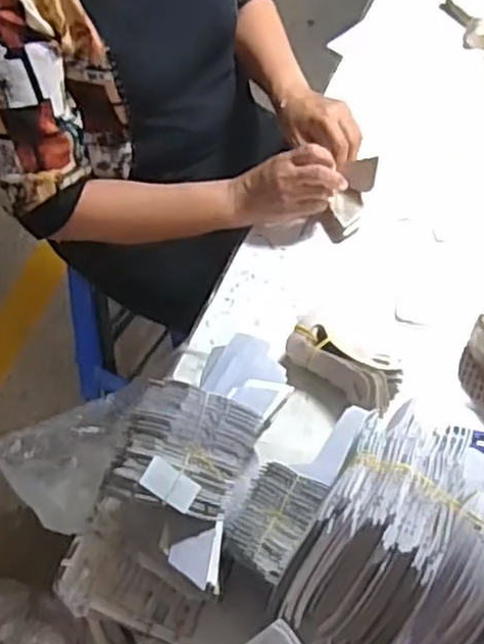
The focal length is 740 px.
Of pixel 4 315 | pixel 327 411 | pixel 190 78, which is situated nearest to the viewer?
pixel 327 411

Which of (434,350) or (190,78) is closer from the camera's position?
(434,350)

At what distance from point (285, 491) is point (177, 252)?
52.3cm

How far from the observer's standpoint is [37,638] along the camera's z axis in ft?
4.064

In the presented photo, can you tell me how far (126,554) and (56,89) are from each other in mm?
477

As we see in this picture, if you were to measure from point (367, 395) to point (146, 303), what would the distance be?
45.0 cm

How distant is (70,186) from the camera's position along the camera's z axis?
0.838m

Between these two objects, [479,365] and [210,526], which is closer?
[210,526]

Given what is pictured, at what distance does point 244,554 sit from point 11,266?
5.343 feet

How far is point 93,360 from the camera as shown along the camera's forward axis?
1.389 metres

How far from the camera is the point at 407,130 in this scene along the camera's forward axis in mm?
970

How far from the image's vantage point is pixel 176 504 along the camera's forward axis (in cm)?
51.7

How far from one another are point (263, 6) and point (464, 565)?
81.8 centimetres

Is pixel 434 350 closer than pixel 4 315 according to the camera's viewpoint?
Yes

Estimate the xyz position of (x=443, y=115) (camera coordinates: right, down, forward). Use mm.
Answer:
(271, -276, 995)

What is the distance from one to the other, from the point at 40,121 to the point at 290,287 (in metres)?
0.317

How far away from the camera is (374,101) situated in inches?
39.04

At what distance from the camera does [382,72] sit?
1.029 metres

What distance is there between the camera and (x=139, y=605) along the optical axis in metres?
0.631

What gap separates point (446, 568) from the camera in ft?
1.343

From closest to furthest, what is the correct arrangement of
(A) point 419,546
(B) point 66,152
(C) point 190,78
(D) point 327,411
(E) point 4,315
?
(A) point 419,546 < (D) point 327,411 < (B) point 66,152 < (C) point 190,78 < (E) point 4,315

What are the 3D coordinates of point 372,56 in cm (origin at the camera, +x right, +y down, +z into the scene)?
(18.3, -37.2, 104.8)

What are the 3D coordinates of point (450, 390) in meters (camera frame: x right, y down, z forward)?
(0.217, 0.071, 0.763)
